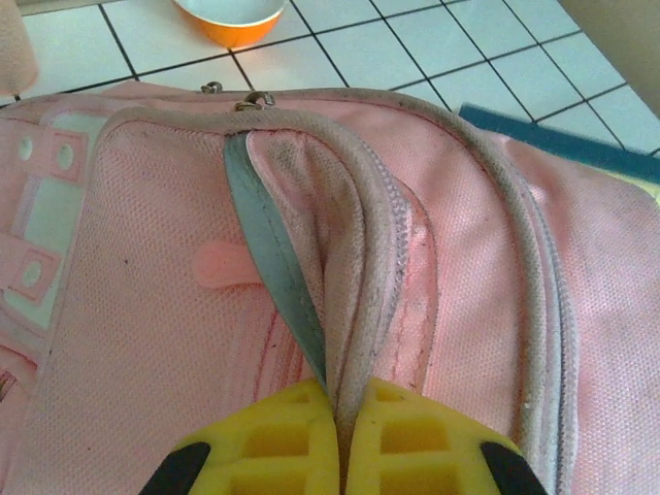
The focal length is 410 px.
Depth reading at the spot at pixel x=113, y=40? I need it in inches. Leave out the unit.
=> 15.8
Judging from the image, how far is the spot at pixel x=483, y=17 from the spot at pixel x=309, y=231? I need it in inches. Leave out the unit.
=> 22.7
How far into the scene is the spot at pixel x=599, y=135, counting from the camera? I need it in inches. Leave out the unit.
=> 19.9
